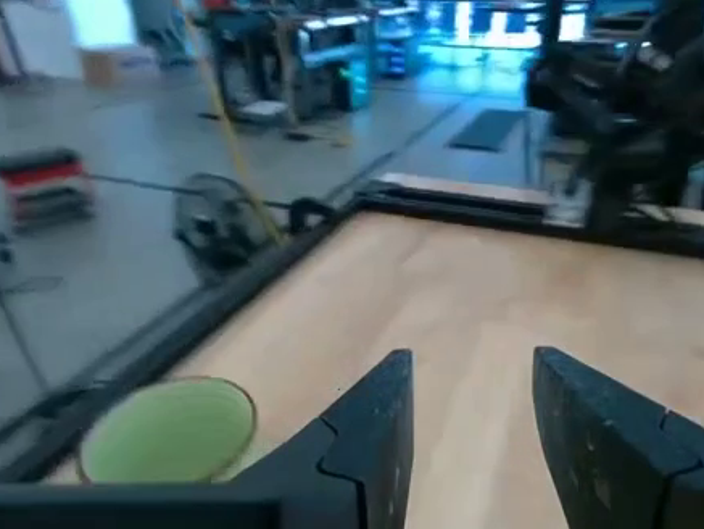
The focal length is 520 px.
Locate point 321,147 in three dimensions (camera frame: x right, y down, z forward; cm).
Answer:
(-22.1, -89.5, 409.3)

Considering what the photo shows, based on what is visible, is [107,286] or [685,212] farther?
[107,286]

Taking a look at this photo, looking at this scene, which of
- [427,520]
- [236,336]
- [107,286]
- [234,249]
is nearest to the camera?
[427,520]

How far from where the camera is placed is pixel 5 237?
2.881 meters

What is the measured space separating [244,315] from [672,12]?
0.545 m

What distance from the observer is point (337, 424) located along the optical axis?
7.3cm

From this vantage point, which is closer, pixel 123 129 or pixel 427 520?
pixel 427 520

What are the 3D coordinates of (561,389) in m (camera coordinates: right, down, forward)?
(0.035, 0.021, 0.084)

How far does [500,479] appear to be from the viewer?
1.183 feet

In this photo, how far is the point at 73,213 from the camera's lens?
3.240 metres

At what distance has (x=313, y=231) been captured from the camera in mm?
723

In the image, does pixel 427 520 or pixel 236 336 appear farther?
pixel 236 336

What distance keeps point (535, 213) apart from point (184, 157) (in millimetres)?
3764

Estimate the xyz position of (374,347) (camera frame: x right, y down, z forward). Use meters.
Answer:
(0.023, 0.081, 0.512)

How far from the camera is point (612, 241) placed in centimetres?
67.1

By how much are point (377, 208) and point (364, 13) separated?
16.228ft

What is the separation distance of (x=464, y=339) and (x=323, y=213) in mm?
331

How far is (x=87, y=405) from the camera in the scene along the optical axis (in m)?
0.437

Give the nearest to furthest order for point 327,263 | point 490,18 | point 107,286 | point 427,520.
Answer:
point 427,520, point 327,263, point 107,286, point 490,18

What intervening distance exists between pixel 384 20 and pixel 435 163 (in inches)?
100.26

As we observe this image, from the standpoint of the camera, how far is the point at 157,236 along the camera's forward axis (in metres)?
2.928

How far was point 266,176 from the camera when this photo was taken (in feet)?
11.589

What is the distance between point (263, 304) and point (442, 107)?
4.746 m
